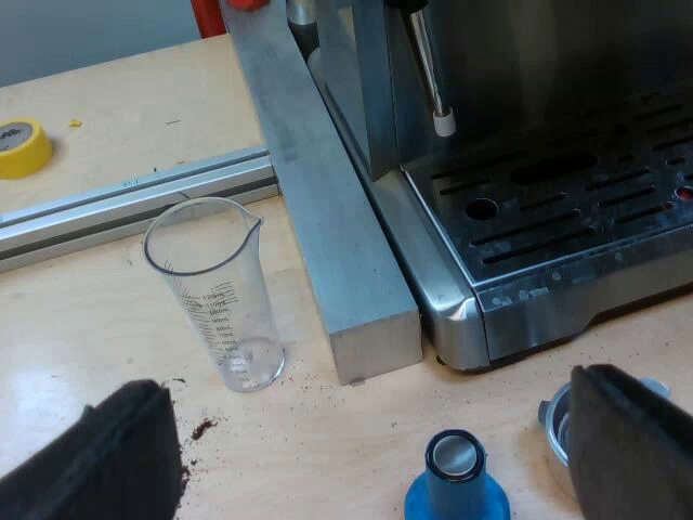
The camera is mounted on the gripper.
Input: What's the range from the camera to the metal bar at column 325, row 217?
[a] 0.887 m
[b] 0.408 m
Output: [b] 0.408 m
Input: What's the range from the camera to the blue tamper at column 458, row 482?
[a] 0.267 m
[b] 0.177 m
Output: [a] 0.267 m
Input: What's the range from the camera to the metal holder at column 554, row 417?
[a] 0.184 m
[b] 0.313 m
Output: [b] 0.313 m
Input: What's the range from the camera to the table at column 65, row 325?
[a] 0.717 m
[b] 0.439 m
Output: [b] 0.439 m
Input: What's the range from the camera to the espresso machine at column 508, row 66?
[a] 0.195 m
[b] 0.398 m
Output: [b] 0.398 m
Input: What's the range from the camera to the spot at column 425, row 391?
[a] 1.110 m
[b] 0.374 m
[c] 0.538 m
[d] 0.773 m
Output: [b] 0.374 m
